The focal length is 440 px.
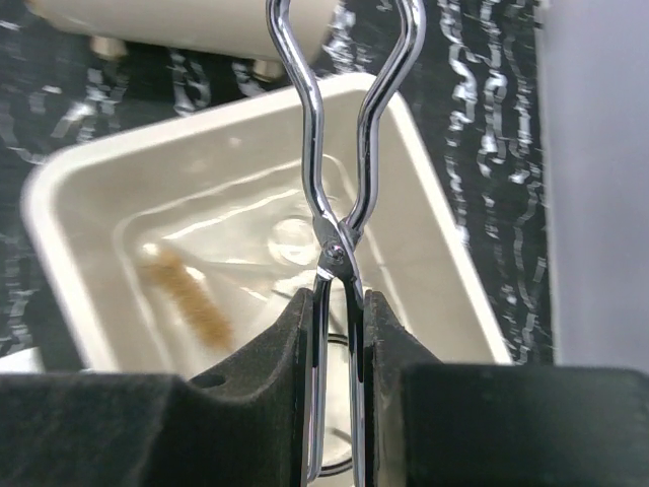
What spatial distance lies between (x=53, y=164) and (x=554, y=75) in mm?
515

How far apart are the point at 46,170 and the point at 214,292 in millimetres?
171

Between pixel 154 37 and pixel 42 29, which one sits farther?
pixel 42 29

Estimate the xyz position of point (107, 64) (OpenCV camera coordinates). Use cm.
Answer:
(-17.8, -14.8, 38.1)

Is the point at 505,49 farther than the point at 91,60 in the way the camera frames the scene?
Yes

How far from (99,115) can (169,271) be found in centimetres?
14.1

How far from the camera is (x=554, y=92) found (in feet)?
1.644

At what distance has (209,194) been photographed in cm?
35.1

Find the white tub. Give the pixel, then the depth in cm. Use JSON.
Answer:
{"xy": [65, 192], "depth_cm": 23.0}

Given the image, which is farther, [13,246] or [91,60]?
[91,60]

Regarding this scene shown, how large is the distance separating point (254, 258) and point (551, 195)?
333mm

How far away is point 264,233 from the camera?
0.386m

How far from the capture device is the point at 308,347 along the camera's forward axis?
99 millimetres

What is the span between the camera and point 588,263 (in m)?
0.446

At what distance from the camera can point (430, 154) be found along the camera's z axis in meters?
0.442

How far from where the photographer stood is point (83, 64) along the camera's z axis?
377 millimetres

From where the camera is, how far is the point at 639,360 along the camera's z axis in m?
0.385

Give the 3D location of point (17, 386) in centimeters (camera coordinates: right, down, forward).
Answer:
(-2.3, 1.1, 3.5)
